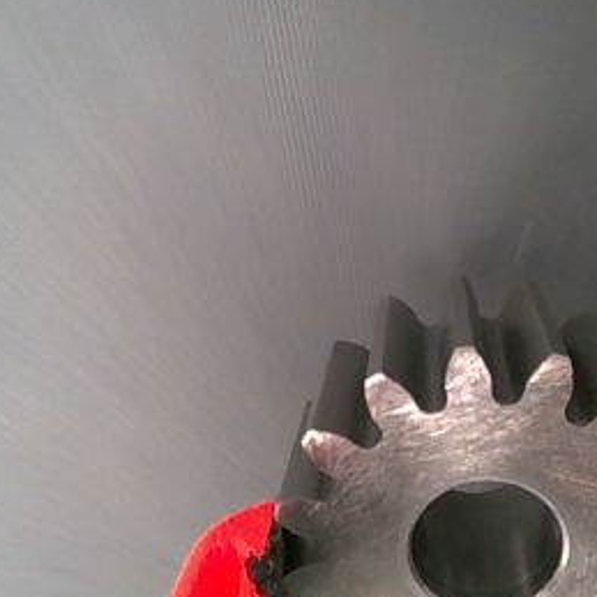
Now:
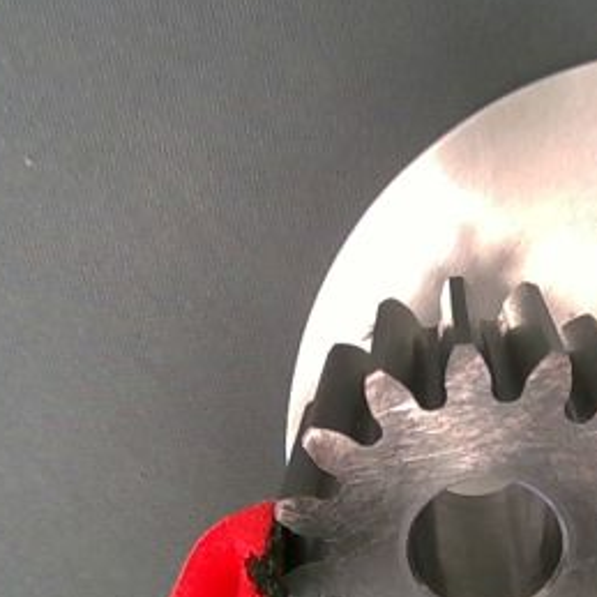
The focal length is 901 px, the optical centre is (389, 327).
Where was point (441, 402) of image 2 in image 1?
moved
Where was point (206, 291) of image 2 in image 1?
out of view
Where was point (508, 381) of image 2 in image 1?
on the gripper
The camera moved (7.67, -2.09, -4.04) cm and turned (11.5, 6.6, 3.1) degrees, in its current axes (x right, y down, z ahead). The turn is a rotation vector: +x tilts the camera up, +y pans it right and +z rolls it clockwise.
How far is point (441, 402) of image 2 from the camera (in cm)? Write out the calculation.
Match in image 1: it moved, so can't triangulate
Estimated depth ≈ 8.2 cm
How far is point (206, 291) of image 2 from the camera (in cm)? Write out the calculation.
Match in image 1: out of view, so can't triangulate
Estimated depth ≈ 15.1 cm
